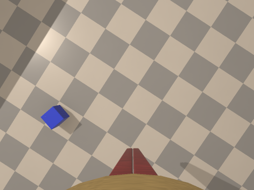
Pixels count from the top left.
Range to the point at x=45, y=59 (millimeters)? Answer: 238 mm, roughly.
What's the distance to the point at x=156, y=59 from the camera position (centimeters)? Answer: 23.5 cm or so.
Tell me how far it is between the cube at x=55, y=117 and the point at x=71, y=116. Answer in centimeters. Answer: ~2.7 cm
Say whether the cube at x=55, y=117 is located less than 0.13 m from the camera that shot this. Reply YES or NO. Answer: NO
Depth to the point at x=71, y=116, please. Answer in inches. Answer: It's about 9.5 in away.
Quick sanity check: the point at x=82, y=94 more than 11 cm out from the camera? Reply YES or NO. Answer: YES
